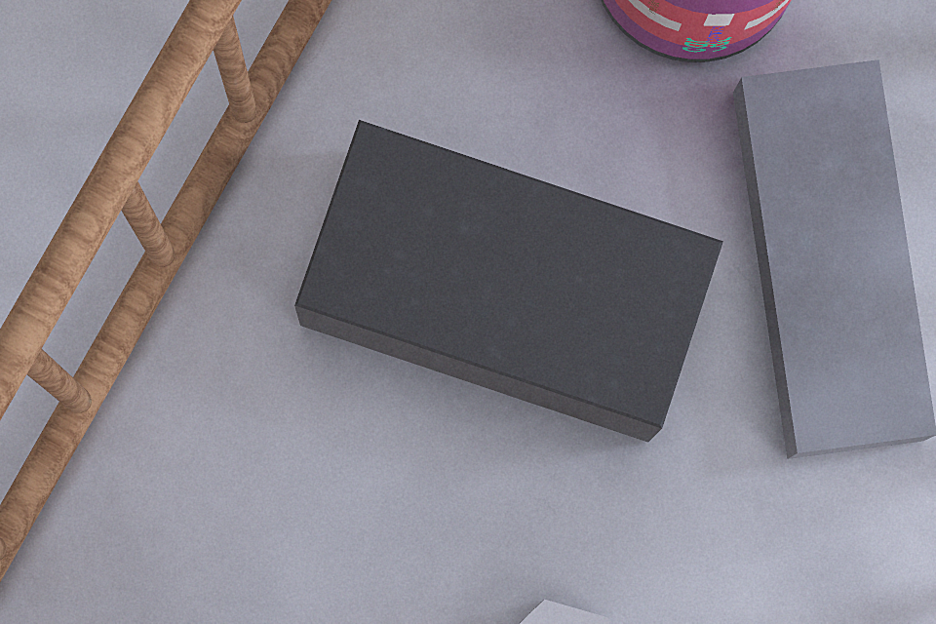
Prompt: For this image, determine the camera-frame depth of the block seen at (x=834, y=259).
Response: 80.9 cm

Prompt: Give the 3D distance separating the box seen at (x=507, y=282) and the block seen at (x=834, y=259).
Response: 9.8 cm

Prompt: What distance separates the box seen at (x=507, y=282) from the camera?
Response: 78.1 cm

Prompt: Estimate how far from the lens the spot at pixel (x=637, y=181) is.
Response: 83.3 cm

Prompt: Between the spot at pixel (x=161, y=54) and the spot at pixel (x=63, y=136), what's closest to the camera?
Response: the spot at pixel (x=161, y=54)

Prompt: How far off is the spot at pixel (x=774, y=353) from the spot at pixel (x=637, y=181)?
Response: 6.5 cm

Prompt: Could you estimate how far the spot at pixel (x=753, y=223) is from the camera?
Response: 83.0 cm

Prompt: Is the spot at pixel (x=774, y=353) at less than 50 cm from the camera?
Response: no

